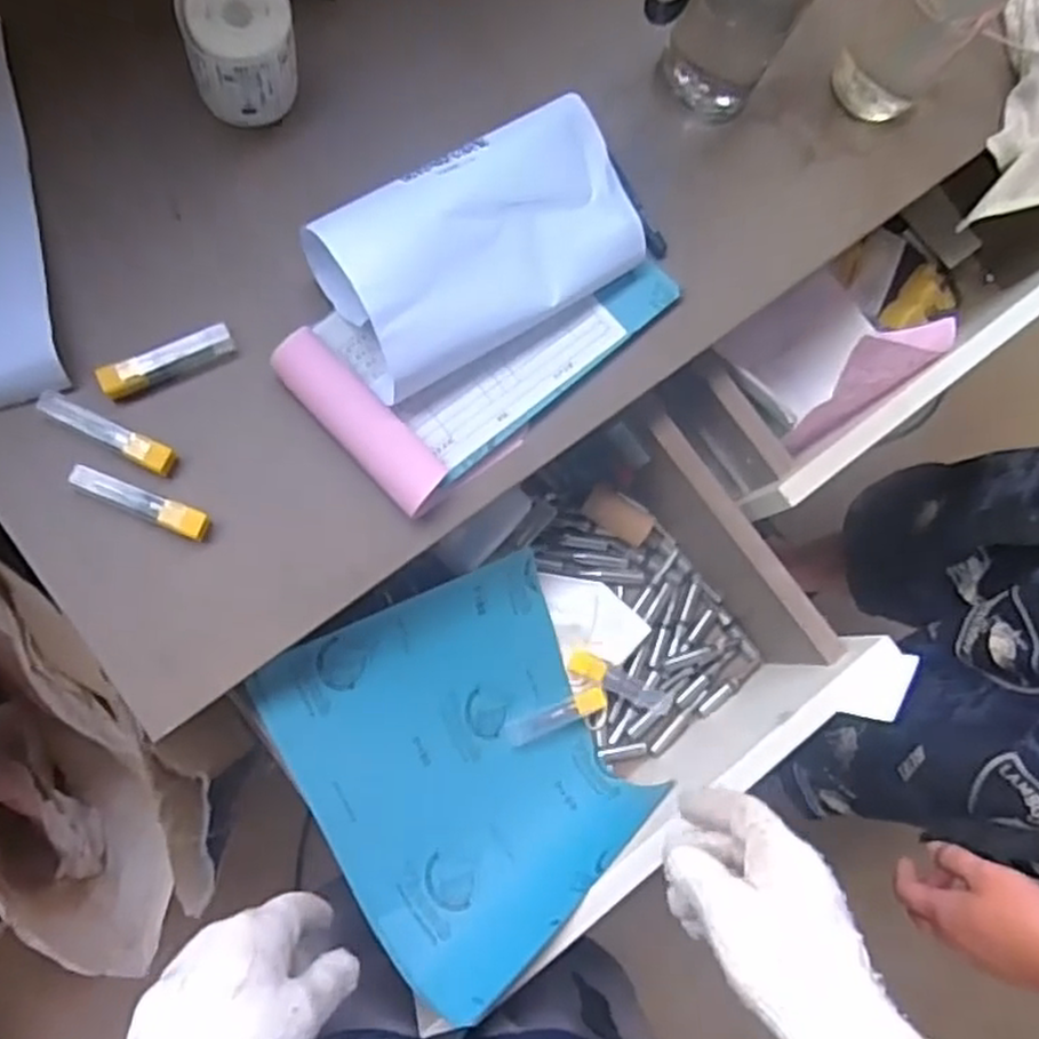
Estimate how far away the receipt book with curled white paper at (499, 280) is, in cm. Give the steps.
Edge pixels: (295, 399), (605, 142)
Actual size ≈ 26.2 cm
Size in the image = √((605 − 295)² + (399 − 142)²) = 403 px
Focal length ≈ 830 px
Distance from the camera = focal length × actual size ÷ size in the image = 830 × 26.2 ÷ 403 = 54.0 cm
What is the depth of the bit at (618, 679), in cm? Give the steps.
Edge pixels: (567, 658), (667, 710)
Actual size ≈ 9.3 cm
Size in the image = √((667 − 567)² + (710 − 658)²) = 113 px
Distance from the camera = focal length × actual size ÷ size in the image = 830 × 9.3 ÷ 113 = 68.3 cm
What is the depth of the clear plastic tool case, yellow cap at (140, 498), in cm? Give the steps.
Edge pixels: (69, 474), (210, 530)
Actual size ≈ 9.6 cm
Size in the image = √((210 − 69)² + (530 − 474)²) = 152 px
Distance from the camera = focal length × actual size ÷ size in the image = 830 × 9.6 ÷ 152 = 52.4 cm
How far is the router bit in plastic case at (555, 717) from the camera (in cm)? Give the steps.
Edge pixels: (505, 738), (606, 693)
Actual size ≈ 8.8 cm
Size in the image = √((606 − 505)² + (738 − 693)²) = 111 px
Distance from the camera = focal length × actual size ÷ size in the image = 830 × 8.8 ÷ 111 = 65.8 cm
